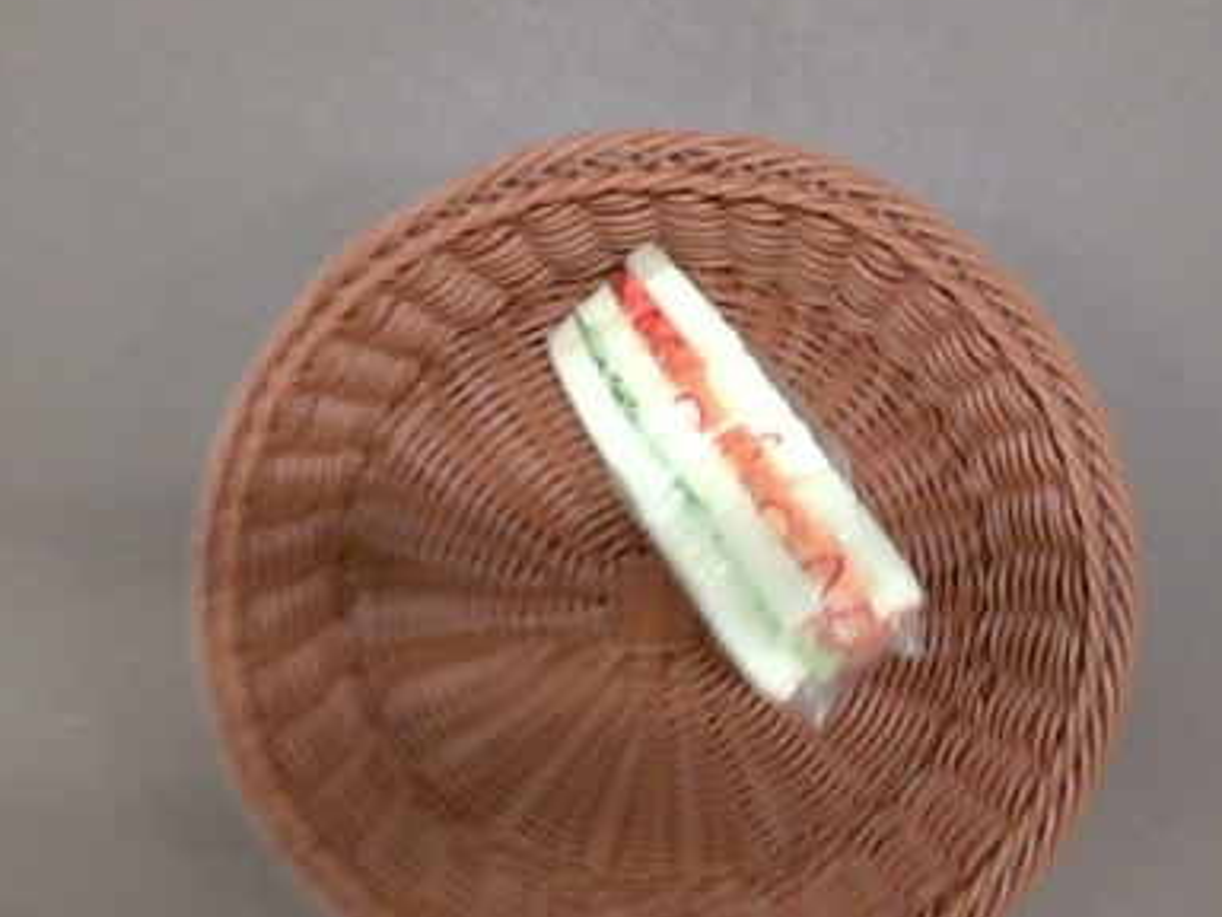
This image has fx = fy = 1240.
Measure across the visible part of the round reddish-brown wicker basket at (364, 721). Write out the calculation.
True span ≈ 29.1 cm
Edge pixels: (198, 589), (1137, 589)
Apparent span = 1137 - 198 = 939 px
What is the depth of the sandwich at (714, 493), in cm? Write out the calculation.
True span ≈ 5.2 cm
Edge pixels: (653, 537), (810, 428)
Apparent span = √((810 - 653)² + (537 - 428)²) = 191 px
Distance from the camera = focal length · true span / apparent span = 1240 · 5.2 / 191 = 33.8 cm
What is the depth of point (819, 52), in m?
0.40
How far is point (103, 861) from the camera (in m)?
0.46
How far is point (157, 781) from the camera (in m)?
0.46
